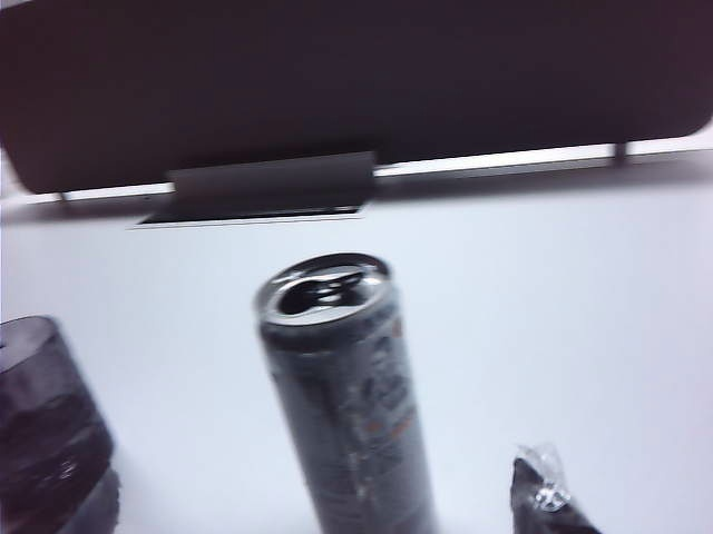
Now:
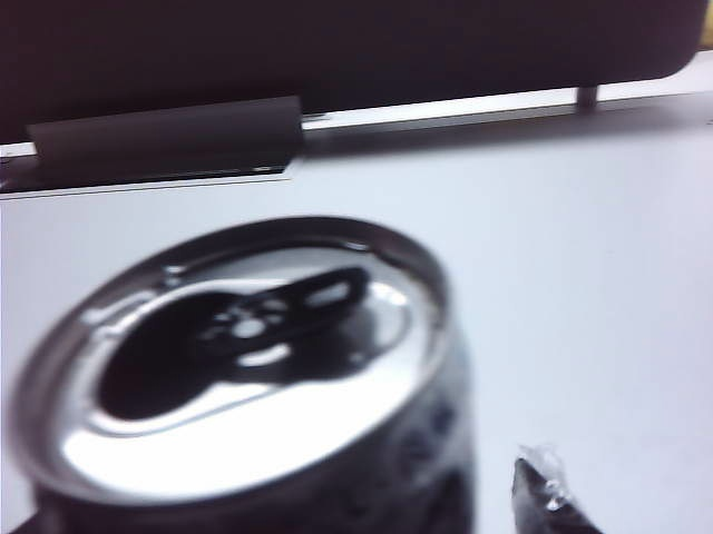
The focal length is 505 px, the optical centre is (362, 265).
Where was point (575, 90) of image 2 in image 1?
[612, 146]
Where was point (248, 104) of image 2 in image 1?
[335, 156]
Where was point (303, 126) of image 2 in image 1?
[375, 173]
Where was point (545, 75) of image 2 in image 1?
[582, 133]
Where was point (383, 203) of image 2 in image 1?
[434, 239]
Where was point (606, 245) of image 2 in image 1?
[601, 279]
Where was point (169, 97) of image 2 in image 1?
[274, 150]
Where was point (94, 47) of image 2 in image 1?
[219, 112]
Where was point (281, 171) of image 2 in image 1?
[356, 211]
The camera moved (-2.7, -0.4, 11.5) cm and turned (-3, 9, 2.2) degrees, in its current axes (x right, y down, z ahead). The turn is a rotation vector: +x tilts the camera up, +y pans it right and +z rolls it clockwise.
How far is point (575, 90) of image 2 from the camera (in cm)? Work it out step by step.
Match in image 1: (612, 146)
Lens distortion: small
Without the rotation = (612, 146) rotated by (3, -9, -2.2) degrees = (517, 118)
Disparity in x = 517 − 575 = -58 px
Pixels from centre = 517 − 362 = 155 px
Depth = (focal length × move right − pixels from centre × move ahead) / disparity = (505 × (-2.7) − 155 × 11.5) / (-58) = (-1363.5 − 1782.5) / (-58) = -3146 / (-58) = 54.2 cm
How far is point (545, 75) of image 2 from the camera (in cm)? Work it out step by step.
Match in image 1: (582, 133)
Lens distortion: small
Without the rotation = (582, 133) rotated by (3, -9, -2.2) degrees = (490, 105)
Disparity in x = 490 − 545 = -55 px
Pixels from centre = 490 − 362 = 128 px
Depth = (focal length × move right − pixels from centre × move ahead) / disparity = (505 × (-2.7) − 128 × 11.5) / (-55) = (-1363.5 − 1472) / (-55) = -2835.5 / (-55) = 51.6 cm
